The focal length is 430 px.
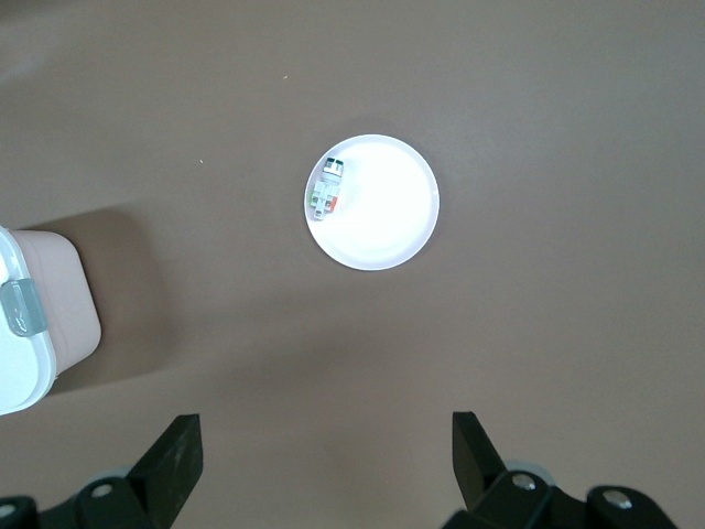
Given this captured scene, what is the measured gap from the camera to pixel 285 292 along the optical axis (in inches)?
24.64

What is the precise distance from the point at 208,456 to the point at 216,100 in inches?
21.20

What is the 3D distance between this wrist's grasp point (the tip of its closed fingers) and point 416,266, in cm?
46.0

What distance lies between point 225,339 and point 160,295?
118 mm

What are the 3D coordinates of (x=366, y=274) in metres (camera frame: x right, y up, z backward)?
(0.016, -0.013, -0.615)

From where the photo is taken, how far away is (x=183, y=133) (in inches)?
23.85

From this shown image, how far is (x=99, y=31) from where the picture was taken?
595mm

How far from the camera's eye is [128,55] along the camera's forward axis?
1.958 feet

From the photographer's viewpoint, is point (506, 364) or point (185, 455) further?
point (506, 364)

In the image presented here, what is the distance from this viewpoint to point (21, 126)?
2.033 feet

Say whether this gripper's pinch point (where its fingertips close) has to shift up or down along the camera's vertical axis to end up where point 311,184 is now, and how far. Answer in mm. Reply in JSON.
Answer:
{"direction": "up", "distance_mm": 172}

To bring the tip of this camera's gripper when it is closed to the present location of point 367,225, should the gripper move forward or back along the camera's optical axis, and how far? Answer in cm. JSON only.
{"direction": "forward", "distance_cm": 44.1}

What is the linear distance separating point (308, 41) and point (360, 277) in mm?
333

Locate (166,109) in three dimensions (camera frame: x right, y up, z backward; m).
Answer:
(-0.268, 0.223, -0.603)

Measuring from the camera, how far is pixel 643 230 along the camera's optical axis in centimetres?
58.2

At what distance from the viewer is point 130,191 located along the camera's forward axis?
0.62m

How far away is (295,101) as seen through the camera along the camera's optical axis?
1.936 ft

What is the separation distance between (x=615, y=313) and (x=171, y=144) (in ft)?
2.22

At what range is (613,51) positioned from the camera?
55.6cm

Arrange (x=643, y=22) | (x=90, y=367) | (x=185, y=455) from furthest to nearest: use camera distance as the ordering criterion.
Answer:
(x=90, y=367) > (x=643, y=22) > (x=185, y=455)

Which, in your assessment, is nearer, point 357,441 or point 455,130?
point 455,130

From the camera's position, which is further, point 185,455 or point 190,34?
point 190,34

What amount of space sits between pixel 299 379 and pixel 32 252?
386mm

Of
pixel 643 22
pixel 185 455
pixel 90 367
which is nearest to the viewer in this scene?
pixel 185 455

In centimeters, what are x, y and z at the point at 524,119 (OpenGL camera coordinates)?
(23.0, 19.9, -57.4)

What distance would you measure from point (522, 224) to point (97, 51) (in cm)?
64.8

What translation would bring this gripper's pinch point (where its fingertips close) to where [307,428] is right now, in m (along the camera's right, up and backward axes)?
(-0.062, -0.188, -0.487)
